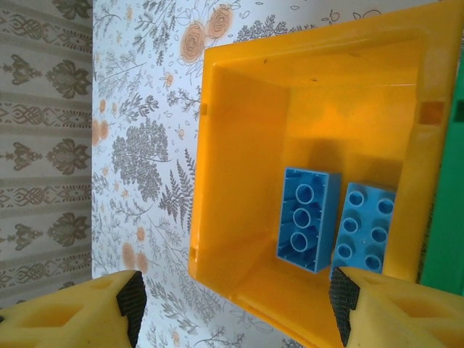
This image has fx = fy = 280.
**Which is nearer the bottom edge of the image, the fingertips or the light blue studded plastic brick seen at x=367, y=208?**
The fingertips.

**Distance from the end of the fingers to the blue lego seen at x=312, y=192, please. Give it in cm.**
~10.3 centimeters.

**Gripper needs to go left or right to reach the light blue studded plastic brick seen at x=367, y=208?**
Right.

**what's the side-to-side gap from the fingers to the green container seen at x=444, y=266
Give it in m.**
0.065 meters to the right.

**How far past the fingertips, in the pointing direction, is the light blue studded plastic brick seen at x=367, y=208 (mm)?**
~64 millimeters.

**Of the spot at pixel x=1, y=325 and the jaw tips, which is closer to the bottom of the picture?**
The spot at pixel x=1, y=325.

